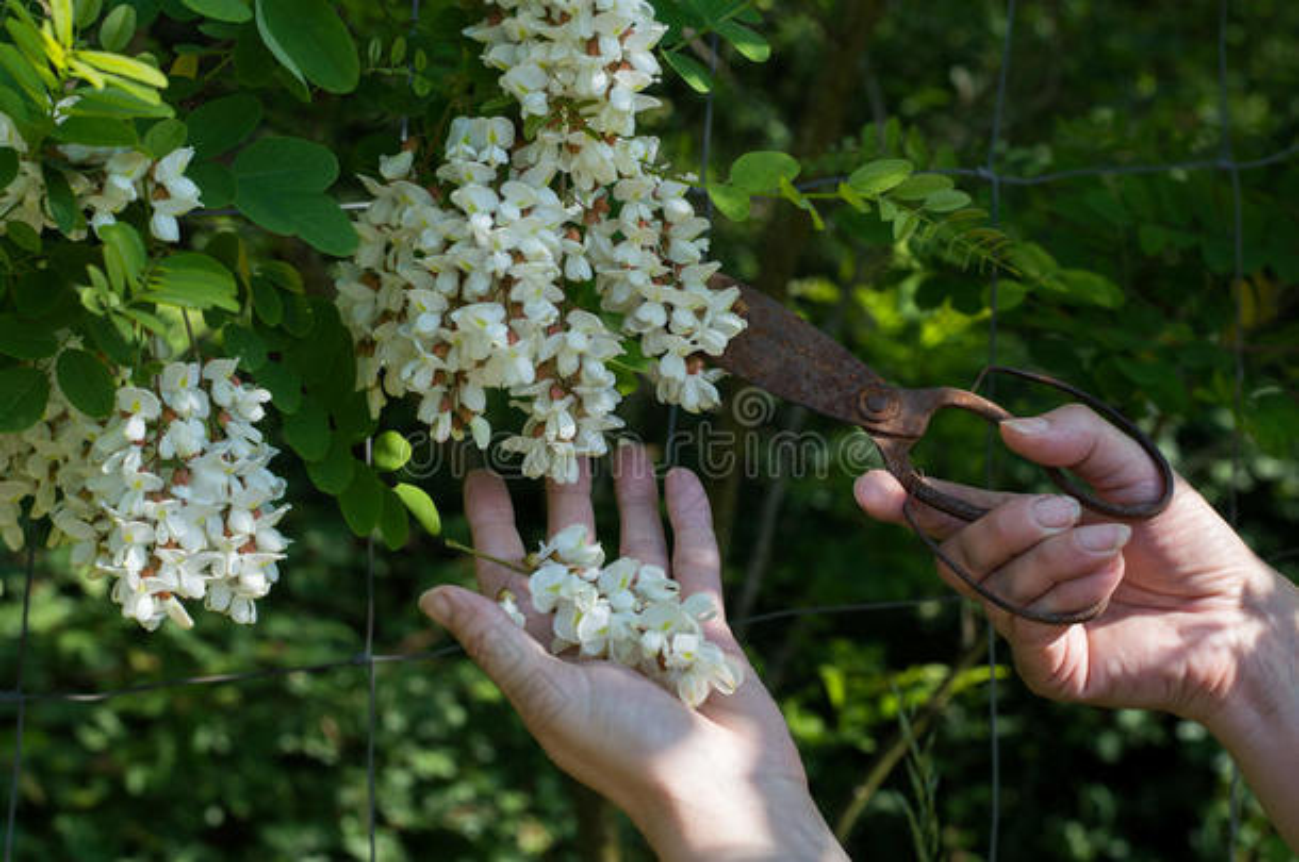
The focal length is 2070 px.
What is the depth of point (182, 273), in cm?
72.2
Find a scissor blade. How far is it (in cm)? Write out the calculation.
Pixel: (795, 358)
Opposite edges: (712, 286), (861, 413)
Size in pixels = sqrt((861 - 712)**2 + (413 - 286)**2) = 196 px
Physical size ~ 8.1 cm
Distance = focal length * physical size / size in pixels = 2070 * 8.1 / 196 = 85.5 cm
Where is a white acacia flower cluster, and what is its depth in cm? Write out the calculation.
Pixel: (627, 616)
Opposite edges: (529, 560), (740, 684)
Size in pixels = sqrt((740 - 529)**2 + (684 - 560)**2) = 245 px
Physical size ~ 9.4 cm
Distance = focal length * physical size / size in pixels = 2070 * 9.4 / 245 = 79.4 cm
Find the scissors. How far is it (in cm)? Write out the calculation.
Pixel: (901, 420)
Opposite edges: (710, 284), (1148, 518)
Size in pixels = sqrt((1148 - 710)**2 + (518 - 284)**2) = 497 px
Physical size ~ 20.5 cm
Distance = focal length * physical size / size in pixels = 2070 * 20.5 / 497 = 85.4 cm
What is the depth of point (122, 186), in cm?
71.1
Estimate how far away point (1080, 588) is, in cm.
84.0
